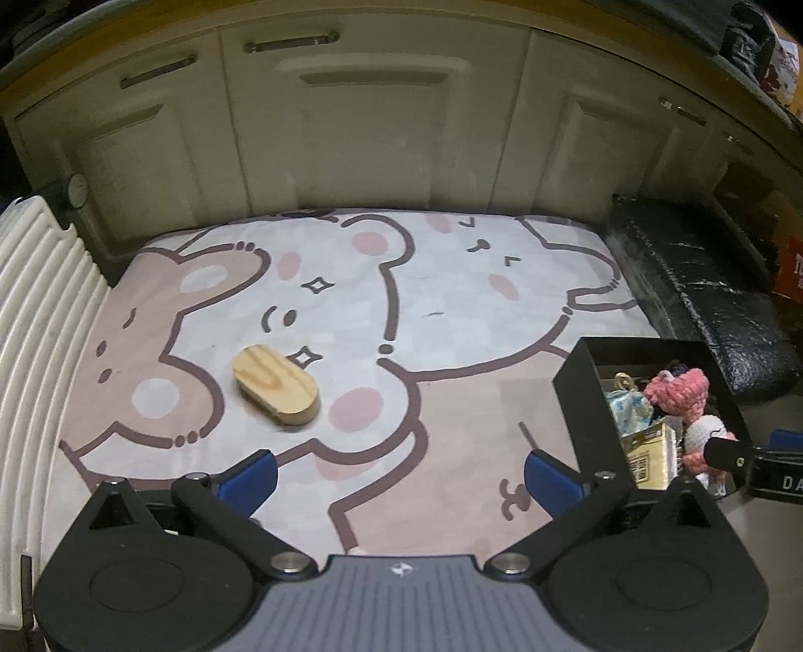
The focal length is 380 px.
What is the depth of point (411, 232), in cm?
46.7
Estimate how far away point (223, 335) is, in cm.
36.6
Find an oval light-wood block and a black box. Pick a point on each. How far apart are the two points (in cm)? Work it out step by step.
Oval light-wood block: pixel (277, 383), depth ≈ 31.3 cm
Black box: pixel (592, 365), depth ≈ 28.7 cm
Offset across the image ≈ 26.9 cm
Depth offset = 31.3 − 28.7 = 2.6 cm
Distance = √(offset across the image² + depth offset²) = √(26.9² + 2.6²) = 27.0 cm
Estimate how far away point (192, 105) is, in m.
0.318
